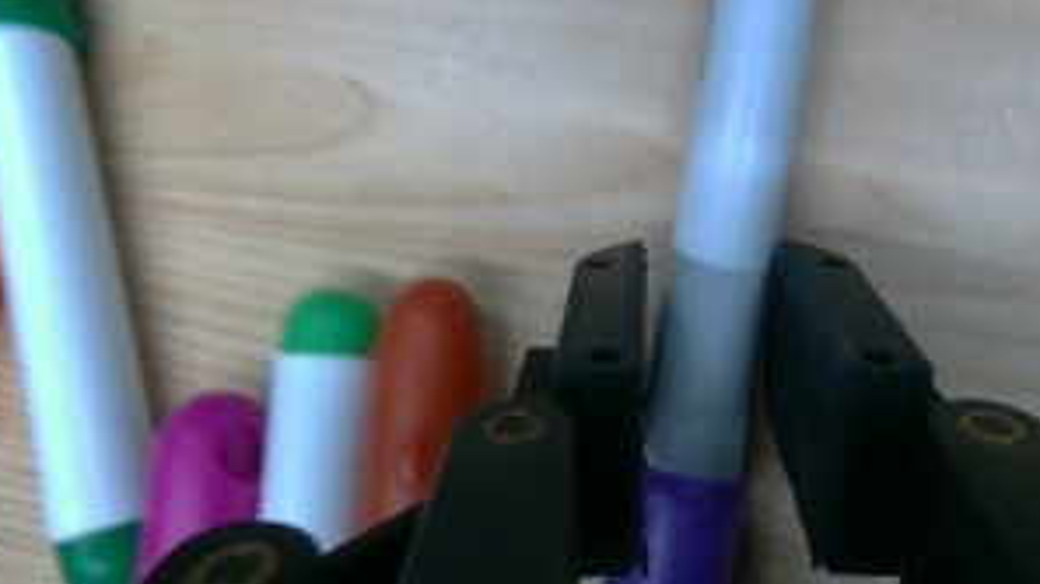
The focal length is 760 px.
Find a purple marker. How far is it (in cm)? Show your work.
Pixel: (208, 456)
Edge pixels: (151, 483), (258, 496)
Apparent size = √((258 - 151)² + (496 - 483)²) = 108 px
True size ≈ 1.5 cm
Distance = focal length × true size / apparent size = 760 × 1.5 / 108 = 10.6 cm
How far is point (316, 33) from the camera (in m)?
0.13
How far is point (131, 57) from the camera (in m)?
0.13
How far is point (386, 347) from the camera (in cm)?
10.5
